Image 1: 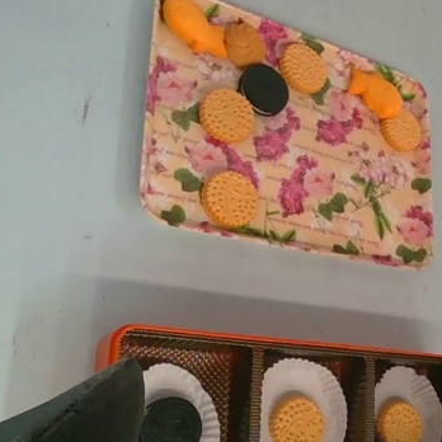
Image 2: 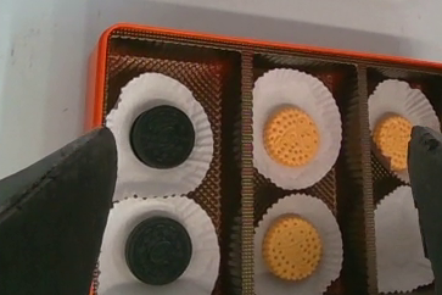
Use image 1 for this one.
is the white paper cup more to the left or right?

Right

